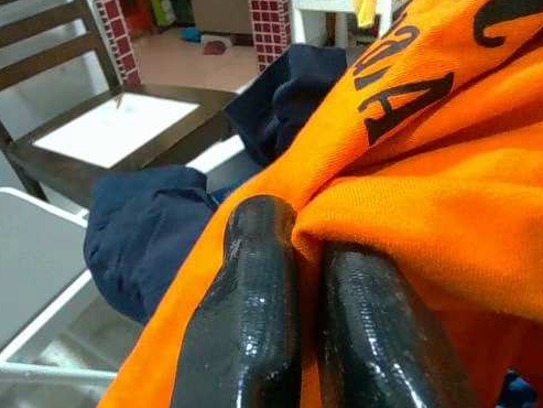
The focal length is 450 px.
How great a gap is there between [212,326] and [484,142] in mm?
66

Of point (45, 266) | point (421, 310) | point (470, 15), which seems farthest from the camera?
point (45, 266)

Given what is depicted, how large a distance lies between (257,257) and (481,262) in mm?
34

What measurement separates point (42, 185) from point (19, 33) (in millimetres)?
353

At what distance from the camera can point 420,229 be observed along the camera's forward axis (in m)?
0.070

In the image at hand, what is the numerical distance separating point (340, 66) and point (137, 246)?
0.643 ft

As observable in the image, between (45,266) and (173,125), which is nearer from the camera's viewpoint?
(45,266)

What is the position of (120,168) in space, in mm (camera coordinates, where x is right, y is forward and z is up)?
(-287, 852, 68)

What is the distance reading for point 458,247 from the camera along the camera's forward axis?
0.226 ft

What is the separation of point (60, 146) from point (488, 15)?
1.003 meters

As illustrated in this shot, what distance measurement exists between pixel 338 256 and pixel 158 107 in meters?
1.042

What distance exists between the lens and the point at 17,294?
65.1 cm

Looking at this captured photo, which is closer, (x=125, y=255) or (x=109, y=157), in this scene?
(x=125, y=255)

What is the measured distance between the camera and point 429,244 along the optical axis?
69 millimetres

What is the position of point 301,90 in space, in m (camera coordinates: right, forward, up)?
(0.023, 0.341, 0.086)

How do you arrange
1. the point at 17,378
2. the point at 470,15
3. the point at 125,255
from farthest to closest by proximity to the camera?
the point at 17,378
the point at 125,255
the point at 470,15

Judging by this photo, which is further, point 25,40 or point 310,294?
point 25,40

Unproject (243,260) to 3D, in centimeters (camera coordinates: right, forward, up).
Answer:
(-0.4, 7.1, -0.9)

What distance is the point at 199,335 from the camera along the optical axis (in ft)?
0.207

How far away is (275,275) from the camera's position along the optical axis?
2.66 inches

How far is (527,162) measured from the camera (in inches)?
3.25

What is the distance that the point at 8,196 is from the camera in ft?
2.778

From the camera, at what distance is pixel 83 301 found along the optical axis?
0.655 m
